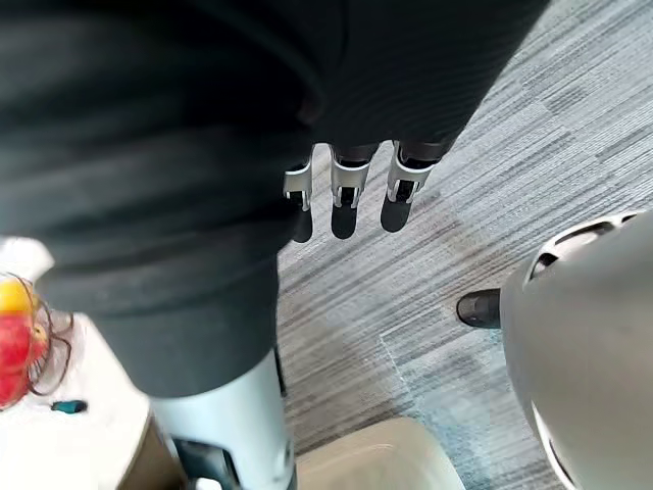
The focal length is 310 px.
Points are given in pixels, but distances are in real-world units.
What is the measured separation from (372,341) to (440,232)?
0.24 metres

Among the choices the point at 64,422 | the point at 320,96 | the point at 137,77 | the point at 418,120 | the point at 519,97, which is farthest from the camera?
the point at 519,97

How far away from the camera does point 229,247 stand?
54 mm

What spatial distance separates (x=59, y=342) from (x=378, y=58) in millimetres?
602

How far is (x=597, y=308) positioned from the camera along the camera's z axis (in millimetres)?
160

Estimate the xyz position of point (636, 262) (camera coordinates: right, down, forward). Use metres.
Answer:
(0.157, 0.003, 0.149)

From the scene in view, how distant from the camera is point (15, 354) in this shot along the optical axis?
1.353 feet

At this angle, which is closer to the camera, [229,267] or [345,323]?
[229,267]

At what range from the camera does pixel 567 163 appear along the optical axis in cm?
51.5

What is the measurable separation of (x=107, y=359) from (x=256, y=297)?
48.3 cm

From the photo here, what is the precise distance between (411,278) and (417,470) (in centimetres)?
30.1

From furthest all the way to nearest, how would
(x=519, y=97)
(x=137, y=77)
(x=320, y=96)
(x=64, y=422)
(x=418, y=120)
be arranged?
(x=519, y=97) > (x=64, y=422) > (x=418, y=120) > (x=320, y=96) > (x=137, y=77)

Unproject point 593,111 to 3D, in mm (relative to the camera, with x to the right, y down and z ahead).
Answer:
(464, -246, 513)

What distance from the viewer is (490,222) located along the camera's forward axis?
0.54 m

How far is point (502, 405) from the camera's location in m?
0.50

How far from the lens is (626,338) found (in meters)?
0.14

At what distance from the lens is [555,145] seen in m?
0.53

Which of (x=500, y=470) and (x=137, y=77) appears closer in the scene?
(x=137, y=77)

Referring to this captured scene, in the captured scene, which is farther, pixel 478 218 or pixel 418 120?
pixel 478 218

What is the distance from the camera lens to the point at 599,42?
1.716 ft

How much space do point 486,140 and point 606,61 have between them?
229 millimetres

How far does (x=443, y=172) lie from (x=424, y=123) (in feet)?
1.82

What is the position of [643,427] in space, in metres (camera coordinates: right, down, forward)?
(0.144, 0.076, 0.132)
